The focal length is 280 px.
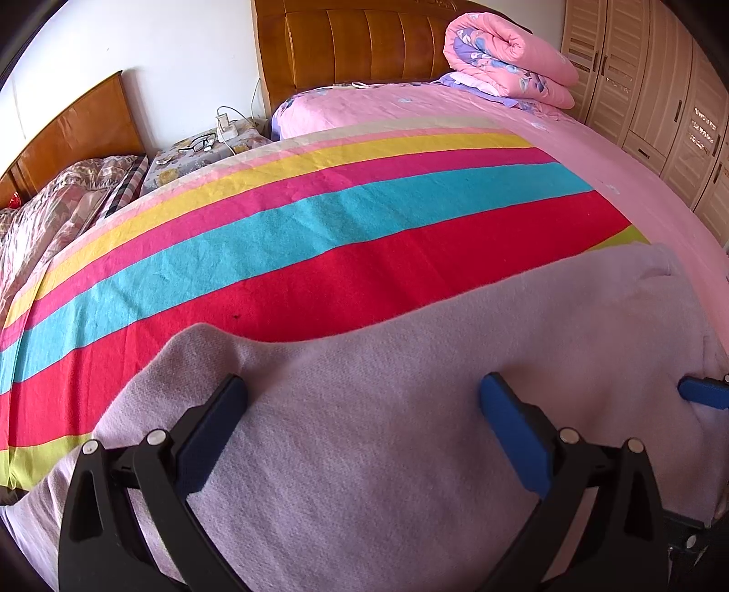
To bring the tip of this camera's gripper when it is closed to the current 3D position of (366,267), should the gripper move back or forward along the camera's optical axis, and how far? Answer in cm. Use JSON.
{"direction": "forward", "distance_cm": 2.9}

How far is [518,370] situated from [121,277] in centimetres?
26.9

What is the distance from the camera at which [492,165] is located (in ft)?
0.81

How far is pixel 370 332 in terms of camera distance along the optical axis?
12.0 centimetres

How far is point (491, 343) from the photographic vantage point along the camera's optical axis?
116 mm

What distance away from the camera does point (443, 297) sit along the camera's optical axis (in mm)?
146

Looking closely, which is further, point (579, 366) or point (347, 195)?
point (347, 195)

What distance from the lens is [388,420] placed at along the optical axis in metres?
0.10

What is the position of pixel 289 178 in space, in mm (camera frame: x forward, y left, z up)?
(222, 64, 104)

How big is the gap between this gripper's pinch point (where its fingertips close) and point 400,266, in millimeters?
65

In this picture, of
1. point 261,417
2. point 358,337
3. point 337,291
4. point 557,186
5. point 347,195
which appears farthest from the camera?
point 557,186

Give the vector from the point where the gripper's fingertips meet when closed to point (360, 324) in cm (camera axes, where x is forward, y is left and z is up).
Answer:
(0.6, 0.1, 2.3)

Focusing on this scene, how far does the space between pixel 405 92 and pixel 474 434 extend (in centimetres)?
114.7

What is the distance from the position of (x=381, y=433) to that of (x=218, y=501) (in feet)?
0.23

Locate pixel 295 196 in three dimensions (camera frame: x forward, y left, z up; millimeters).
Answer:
(204, 52, 79)

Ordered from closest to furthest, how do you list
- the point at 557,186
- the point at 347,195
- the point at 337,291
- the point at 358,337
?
the point at 358,337
the point at 337,291
the point at 347,195
the point at 557,186

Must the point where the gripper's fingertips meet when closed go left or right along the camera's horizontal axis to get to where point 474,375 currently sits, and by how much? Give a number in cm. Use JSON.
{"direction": "right", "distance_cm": 4.7}

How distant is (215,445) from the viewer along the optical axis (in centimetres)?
7.7

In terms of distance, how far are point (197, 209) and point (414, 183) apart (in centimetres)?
18.6

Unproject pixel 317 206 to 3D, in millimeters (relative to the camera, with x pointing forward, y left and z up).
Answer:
(194, 33, 67)

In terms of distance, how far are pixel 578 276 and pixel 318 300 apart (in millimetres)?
157

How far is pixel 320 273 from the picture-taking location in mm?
157

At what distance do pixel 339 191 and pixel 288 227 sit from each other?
0.176 feet

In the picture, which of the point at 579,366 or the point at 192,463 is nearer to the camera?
the point at 192,463

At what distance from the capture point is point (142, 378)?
0.287ft

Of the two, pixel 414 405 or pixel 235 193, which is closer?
pixel 414 405

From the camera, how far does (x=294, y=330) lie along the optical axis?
0.444ft
